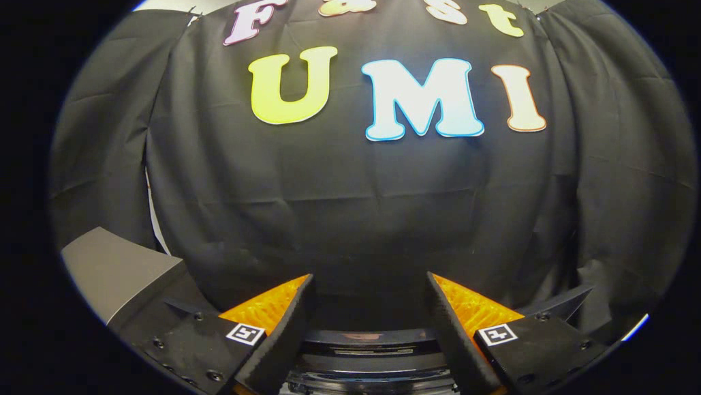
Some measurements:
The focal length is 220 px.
* **the spot at pixel 234,273 depth (from camera):** 78 centimetres
* **camera-nearest of the spot at pixel 465,155 and the spot at pixel 307,202:** the spot at pixel 465,155
* **depth reading for the spot at pixel 369,261:** 70 centimetres
* **the spot at pixel 205,205 depth (from camera):** 72 centimetres
* **line length the spot at pixel 205,205 to the spot at pixel 307,202:** 42 centimetres
* **distance from camera to the spot at pixel 534,262:** 63 centimetres
* **the spot at pixel 316,112 depth estimate:** 65 centimetres
